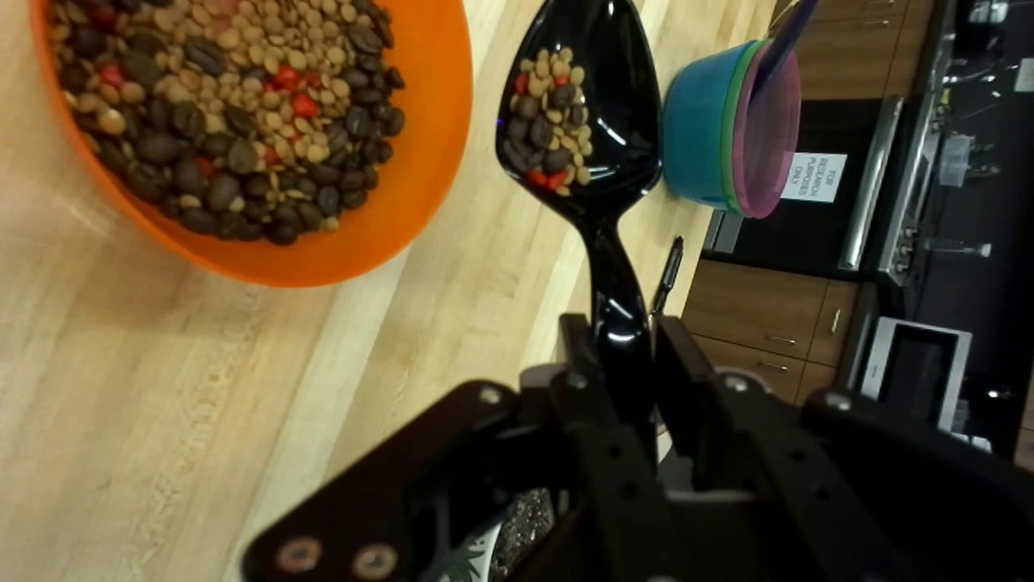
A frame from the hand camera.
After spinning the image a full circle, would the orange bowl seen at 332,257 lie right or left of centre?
left
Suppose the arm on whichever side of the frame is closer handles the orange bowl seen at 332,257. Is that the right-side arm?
no
